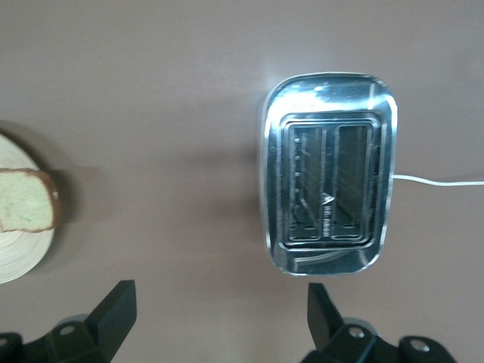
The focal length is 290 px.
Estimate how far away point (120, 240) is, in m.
0.562
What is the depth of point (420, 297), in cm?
59.2
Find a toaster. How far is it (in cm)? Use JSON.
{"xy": [329, 193], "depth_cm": 35.2}
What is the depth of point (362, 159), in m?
0.354
